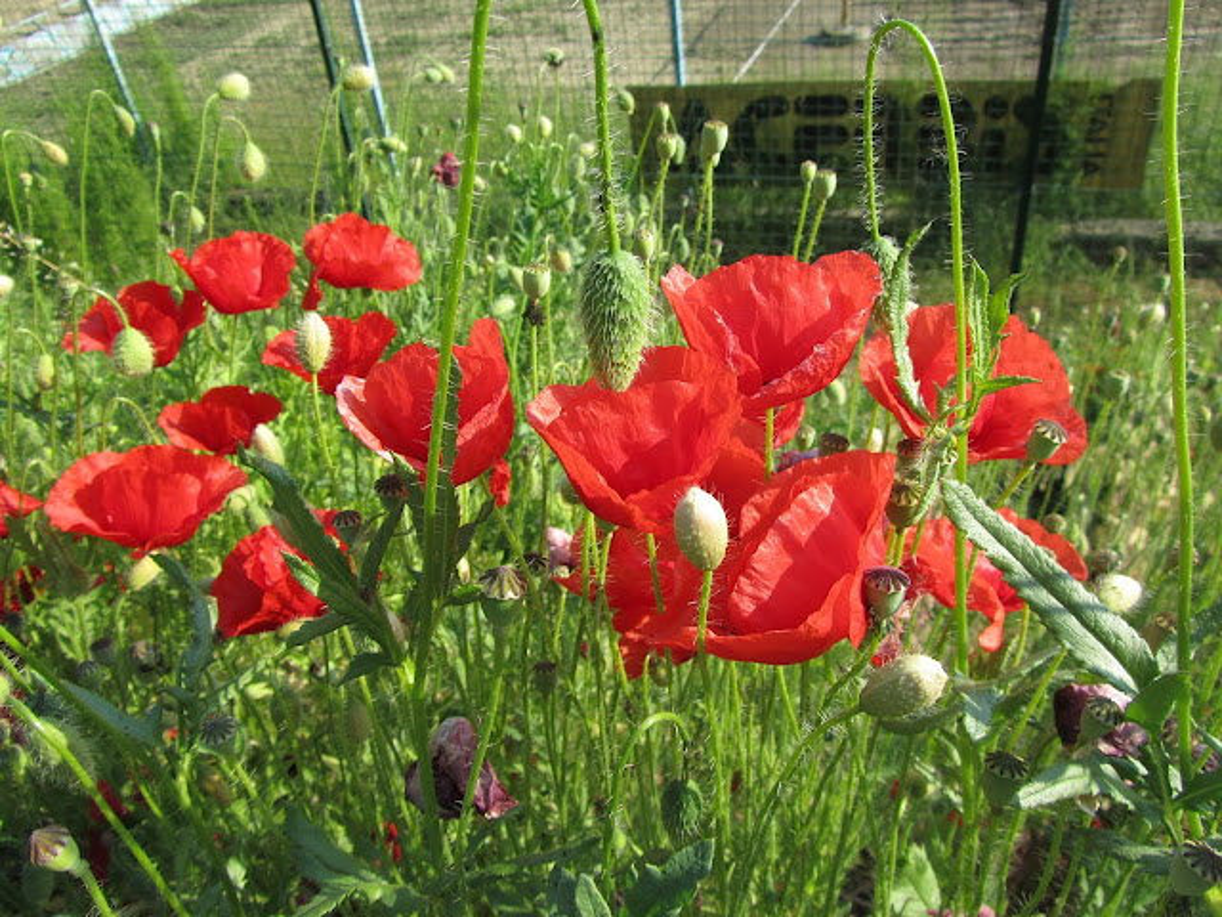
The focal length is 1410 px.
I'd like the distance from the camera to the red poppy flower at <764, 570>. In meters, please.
0.269m
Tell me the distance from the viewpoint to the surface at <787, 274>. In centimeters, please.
30.6cm
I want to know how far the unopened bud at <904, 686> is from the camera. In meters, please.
0.264m
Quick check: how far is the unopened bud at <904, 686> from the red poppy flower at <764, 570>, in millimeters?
34mm
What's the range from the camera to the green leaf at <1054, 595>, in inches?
10.7in
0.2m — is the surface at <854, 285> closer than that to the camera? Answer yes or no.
No
